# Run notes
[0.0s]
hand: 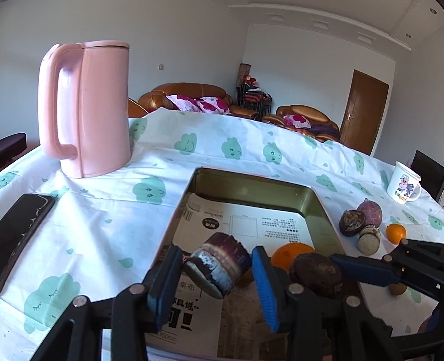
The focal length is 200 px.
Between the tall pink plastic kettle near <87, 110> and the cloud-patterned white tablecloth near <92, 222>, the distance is 16.7 cm.
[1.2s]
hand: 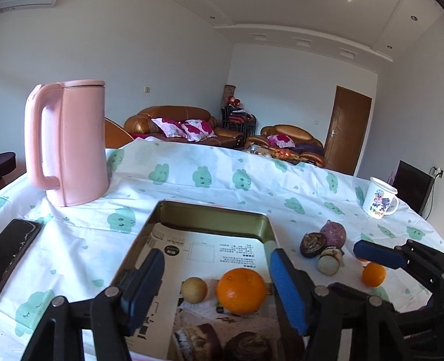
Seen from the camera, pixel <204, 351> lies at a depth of 9.7 cm.
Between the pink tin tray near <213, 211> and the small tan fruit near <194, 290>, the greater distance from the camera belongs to the pink tin tray.
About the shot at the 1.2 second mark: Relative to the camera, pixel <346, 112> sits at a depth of 361.3 cm.
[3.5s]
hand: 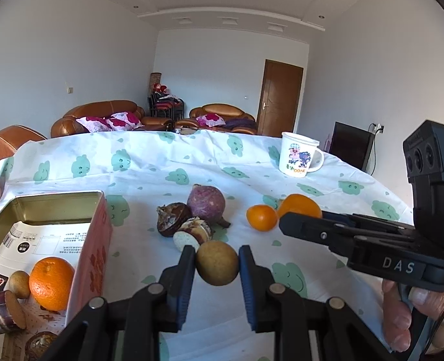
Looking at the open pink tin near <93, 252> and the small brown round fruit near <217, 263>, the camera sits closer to the small brown round fruit.
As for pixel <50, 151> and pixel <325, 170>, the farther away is pixel <325, 170>.
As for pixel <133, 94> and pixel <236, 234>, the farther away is pixel <133, 94>.
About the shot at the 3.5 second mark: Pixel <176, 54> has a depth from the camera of 396.3 cm.
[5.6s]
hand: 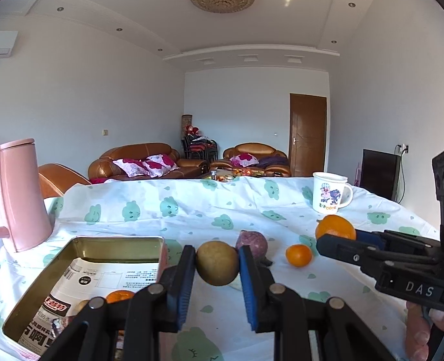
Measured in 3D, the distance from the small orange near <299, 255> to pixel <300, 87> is 472.8 cm.
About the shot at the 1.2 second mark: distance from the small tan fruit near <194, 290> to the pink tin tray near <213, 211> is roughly 12.0 cm
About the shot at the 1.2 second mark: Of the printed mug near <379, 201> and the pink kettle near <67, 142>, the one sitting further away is the printed mug.
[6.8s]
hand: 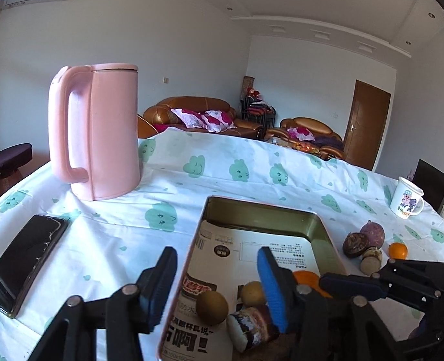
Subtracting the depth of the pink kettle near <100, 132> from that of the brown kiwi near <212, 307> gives -11.8 cm.
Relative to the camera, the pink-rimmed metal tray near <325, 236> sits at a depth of 20.5 cm.
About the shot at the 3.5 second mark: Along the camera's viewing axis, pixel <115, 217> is 22.6 cm out.
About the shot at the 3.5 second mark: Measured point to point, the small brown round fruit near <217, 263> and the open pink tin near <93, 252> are 10.9 cm apart.
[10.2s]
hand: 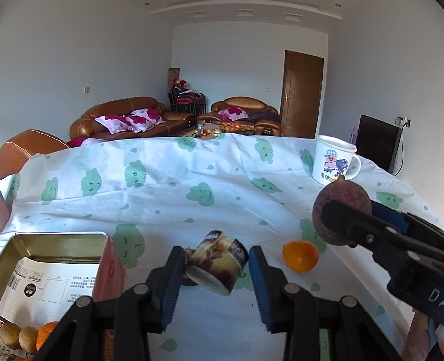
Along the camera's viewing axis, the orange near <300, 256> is 18.0 cm out.
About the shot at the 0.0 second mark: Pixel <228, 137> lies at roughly 43.2 cm from the camera.
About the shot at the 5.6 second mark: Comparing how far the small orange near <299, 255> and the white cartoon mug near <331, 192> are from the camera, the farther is the white cartoon mug.
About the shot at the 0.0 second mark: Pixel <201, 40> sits 290.9 cm from the camera.
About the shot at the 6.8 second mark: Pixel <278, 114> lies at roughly 435.3 cm from the camera.
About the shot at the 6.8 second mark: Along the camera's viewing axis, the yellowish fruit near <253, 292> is 14.9 cm out.
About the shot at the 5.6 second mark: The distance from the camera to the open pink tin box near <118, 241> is 24.1 cm.
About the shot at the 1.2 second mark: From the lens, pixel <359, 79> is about 324.8 cm away.
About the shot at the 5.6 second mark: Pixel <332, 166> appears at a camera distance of 377.2 cm.
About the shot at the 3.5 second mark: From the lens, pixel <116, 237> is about 19.6 cm away.
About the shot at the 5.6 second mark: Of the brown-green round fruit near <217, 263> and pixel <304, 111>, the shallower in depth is the brown-green round fruit near <217, 263>.
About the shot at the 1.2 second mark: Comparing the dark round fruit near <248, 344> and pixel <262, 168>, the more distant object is pixel <262, 168>.
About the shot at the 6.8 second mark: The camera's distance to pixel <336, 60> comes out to 327.8 cm.
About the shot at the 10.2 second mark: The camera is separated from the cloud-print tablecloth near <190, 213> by 27.5 cm.
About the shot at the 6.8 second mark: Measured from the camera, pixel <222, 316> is 12.7 cm away.
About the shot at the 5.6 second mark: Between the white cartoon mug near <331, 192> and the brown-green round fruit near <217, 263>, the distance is 45.0 cm.
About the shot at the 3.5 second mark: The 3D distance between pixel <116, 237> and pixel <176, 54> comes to 497.1 cm.
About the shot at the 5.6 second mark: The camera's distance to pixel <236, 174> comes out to 240.6 cm.
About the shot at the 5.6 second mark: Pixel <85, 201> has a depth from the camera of 40.0 cm.
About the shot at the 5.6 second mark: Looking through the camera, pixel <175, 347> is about 12.8 cm away.
